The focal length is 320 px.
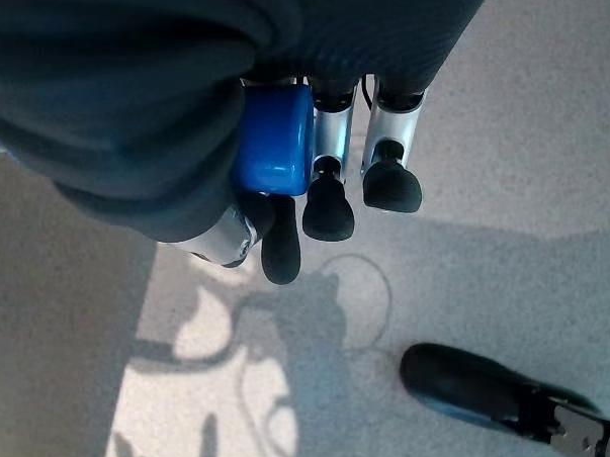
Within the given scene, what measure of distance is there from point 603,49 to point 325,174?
55.4 cm

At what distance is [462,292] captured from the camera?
0.42 m

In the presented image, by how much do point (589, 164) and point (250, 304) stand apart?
0.47 m

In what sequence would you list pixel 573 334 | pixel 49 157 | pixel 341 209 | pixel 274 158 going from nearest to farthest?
pixel 49 157 → pixel 274 158 → pixel 341 209 → pixel 573 334

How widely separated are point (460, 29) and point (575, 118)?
1.574 feet

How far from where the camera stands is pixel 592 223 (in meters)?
0.42

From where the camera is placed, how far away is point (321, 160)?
0.15m

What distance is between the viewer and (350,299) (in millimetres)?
420

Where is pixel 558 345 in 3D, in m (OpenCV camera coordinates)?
(0.311, 0.144, 0.404)

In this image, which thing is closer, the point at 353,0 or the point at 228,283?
the point at 353,0

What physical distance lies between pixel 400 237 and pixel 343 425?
0.25m

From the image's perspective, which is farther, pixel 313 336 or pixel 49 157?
pixel 313 336

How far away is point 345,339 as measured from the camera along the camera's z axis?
41.2 centimetres

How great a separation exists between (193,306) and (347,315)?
0.648 feet

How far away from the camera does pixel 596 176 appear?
0.43 metres

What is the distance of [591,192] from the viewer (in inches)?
16.68

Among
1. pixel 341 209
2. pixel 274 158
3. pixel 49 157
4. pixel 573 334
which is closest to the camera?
pixel 49 157

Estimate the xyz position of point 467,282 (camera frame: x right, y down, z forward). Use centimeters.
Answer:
(20.8, 7.0, 42.0)

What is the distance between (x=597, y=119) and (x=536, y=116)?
0.08 m

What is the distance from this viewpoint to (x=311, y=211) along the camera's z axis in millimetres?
132

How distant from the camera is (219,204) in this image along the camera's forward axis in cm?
8.3

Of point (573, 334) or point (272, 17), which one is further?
point (573, 334)

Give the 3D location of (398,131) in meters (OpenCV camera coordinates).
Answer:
(0.037, -0.039, 0.133)
